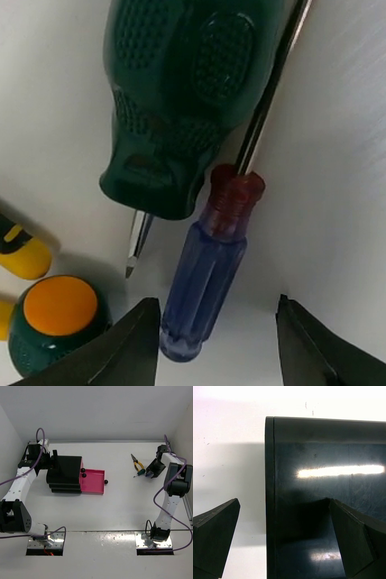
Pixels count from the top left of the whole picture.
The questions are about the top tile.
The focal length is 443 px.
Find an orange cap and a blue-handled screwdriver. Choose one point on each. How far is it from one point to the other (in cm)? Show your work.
Orange cap: pixel (59, 311), depth: about 13.5 cm
Blue-handled screwdriver: pixel (201, 280), depth: about 13.1 cm
Difference in the image plane: about 4.5 cm
Depth difference = 13.5 - 13.1 = 0.4 cm
Total distance = sqrt(difference in the image plane^2 + depth difference^2) = sqrt(4.5^2 + 0.4^2) = 4.5 cm
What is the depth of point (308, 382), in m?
0.10
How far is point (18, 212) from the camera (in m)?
0.14
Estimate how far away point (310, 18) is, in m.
0.10
